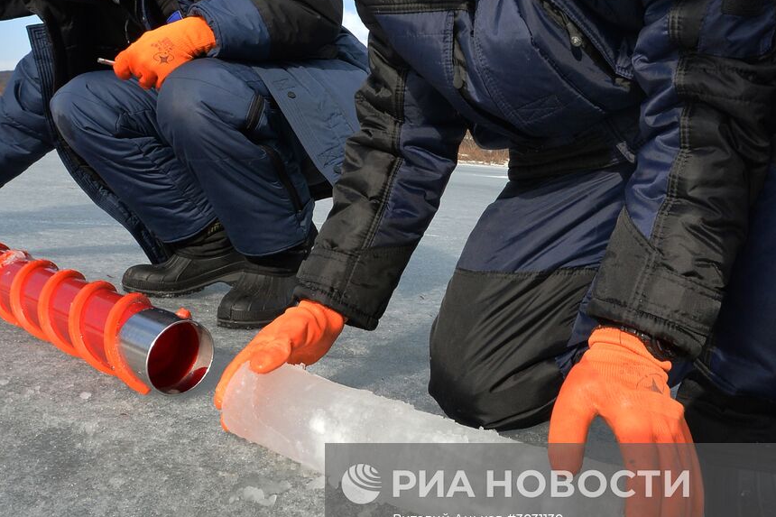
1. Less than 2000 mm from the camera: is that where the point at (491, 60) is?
Yes
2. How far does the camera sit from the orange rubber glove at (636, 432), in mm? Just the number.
801
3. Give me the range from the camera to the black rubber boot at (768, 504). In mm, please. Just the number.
868
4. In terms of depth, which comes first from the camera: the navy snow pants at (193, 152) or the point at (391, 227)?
point at (391, 227)
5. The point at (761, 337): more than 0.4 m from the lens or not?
Yes
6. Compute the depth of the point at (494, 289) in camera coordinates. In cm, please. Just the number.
119.1
